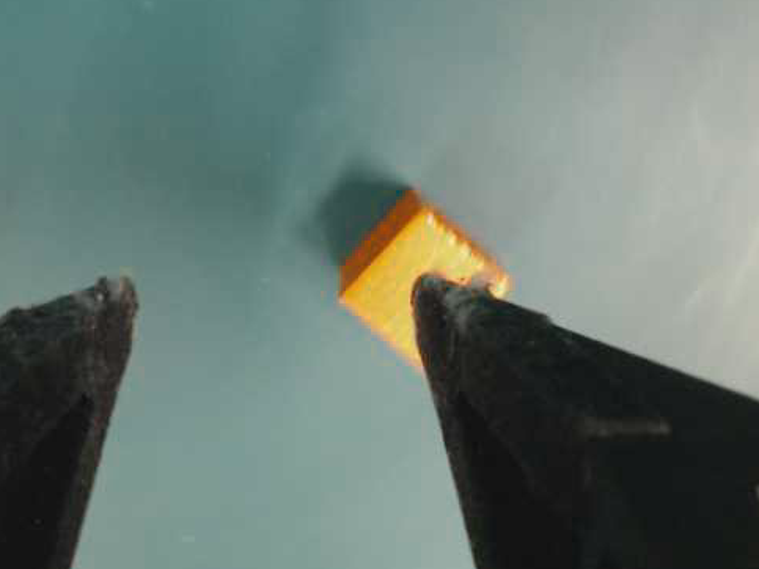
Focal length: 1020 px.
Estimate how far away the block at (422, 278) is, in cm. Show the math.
Actual size ~ 2.9 cm
Edges: (374, 332), (464, 232)
Apparent size = sqrt((464 - 374)**2 + (332 - 232)**2) = 135 px
Depth = focal length * actual size / apparent size = 1020 * 2.9 / 135 = 21.9 cm
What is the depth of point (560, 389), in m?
0.10
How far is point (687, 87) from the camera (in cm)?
21.7
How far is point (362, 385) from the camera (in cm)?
24.6
